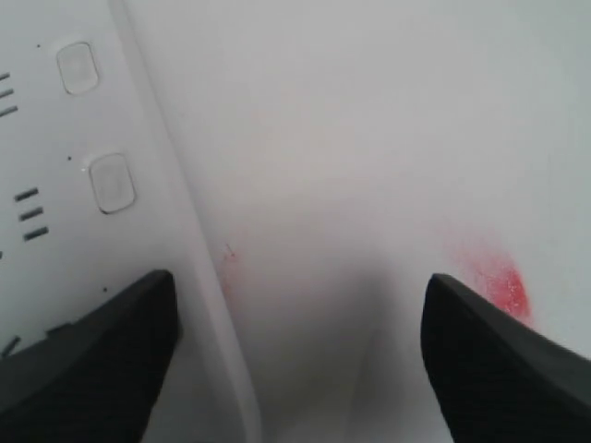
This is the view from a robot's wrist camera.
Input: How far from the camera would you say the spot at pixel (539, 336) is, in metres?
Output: That's 0.086 metres.
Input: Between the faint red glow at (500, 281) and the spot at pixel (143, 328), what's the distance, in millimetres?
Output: That's roughly 107 millimetres.
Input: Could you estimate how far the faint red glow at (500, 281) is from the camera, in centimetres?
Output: It's roughly 14.3 centimetres from the lens.
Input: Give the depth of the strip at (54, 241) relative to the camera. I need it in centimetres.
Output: 12.6 centimetres, roughly.
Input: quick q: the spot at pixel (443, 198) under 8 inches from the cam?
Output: yes
